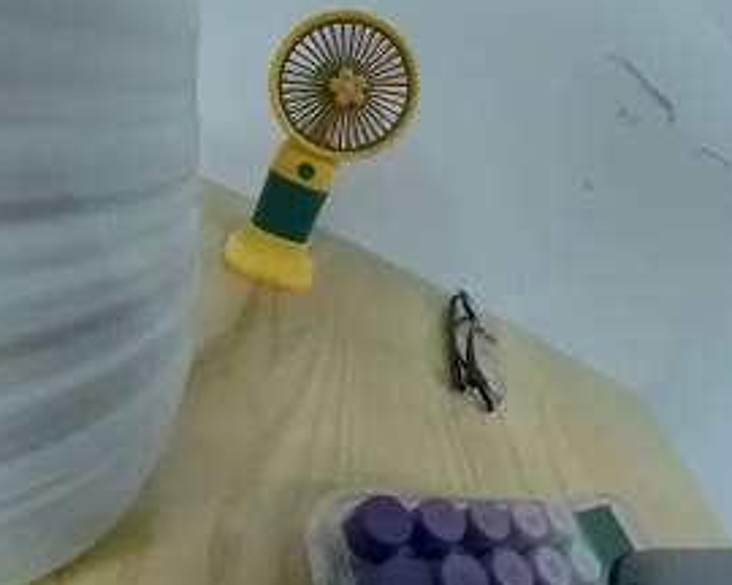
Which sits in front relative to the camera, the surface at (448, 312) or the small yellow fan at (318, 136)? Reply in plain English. The closer one is the small yellow fan at (318, 136).
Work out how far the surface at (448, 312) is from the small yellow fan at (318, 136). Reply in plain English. About 0.160 m.
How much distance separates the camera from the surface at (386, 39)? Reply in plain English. That's 0.199 m.
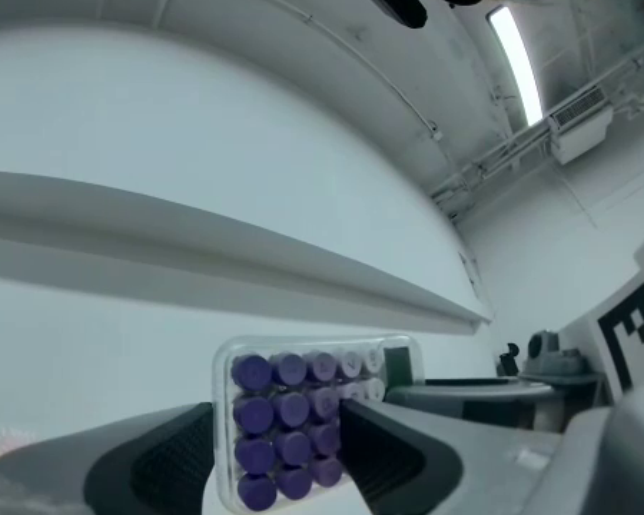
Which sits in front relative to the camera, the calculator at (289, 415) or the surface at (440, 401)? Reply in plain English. The closer one is the calculator at (289, 415).
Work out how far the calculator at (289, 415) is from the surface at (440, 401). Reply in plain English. About 0.081 m.
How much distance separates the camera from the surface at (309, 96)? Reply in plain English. That's 1.486 m.
